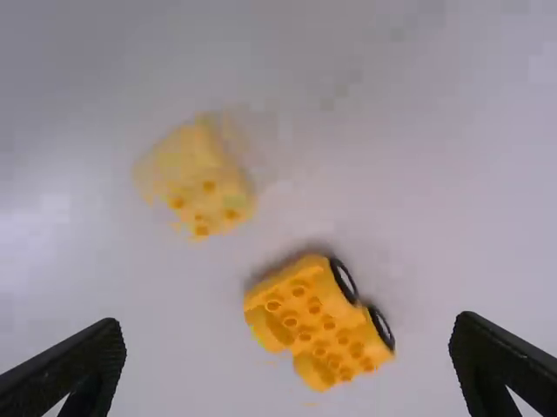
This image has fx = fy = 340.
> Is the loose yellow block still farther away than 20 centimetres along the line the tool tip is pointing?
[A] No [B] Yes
A
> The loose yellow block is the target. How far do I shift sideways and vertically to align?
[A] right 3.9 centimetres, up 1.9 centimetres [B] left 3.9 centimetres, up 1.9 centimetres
B
